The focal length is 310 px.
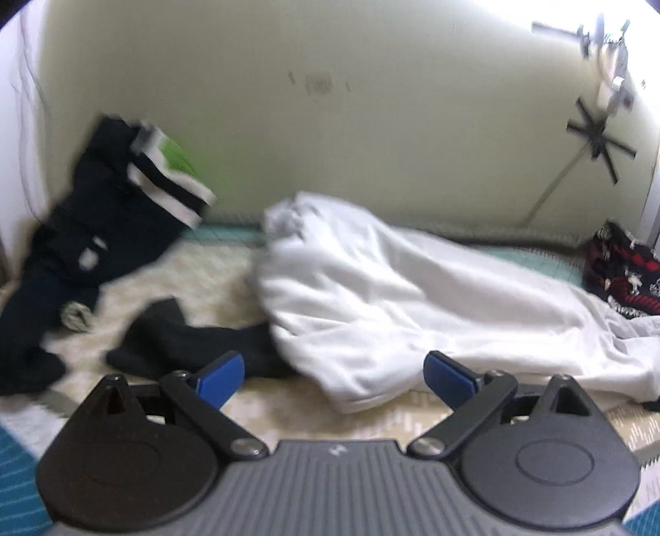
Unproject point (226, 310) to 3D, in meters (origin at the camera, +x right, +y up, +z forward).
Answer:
(-0.115, -0.033, 0.300)

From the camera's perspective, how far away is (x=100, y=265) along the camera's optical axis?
28.0cm

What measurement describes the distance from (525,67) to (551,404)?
1.883 ft

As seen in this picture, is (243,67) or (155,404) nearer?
(155,404)

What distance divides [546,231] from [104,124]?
0.812 meters

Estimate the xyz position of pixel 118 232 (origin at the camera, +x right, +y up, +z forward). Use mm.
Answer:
(-283, 58, 319)

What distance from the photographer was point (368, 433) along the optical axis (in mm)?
179

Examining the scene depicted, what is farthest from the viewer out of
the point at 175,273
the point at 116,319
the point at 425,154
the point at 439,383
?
the point at 425,154

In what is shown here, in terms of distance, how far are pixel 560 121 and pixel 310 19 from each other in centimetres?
48.1

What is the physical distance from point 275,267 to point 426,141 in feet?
1.181

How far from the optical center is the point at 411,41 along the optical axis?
14.46 inches

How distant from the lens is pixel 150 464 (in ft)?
0.148

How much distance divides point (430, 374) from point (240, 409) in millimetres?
128

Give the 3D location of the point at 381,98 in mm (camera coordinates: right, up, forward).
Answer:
(68, 287, 429)

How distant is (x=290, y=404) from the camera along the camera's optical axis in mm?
194

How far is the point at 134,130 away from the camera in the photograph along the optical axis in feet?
1.072

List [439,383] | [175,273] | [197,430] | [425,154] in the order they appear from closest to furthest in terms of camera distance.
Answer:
[197,430] → [439,383] → [175,273] → [425,154]

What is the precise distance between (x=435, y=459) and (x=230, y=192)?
1.794ft

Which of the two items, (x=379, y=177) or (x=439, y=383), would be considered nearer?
(x=439, y=383)

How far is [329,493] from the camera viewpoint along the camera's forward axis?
4.5cm

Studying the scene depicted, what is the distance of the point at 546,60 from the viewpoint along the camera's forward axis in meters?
0.354

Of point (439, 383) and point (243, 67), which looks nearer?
point (439, 383)

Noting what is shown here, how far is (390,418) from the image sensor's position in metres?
0.190
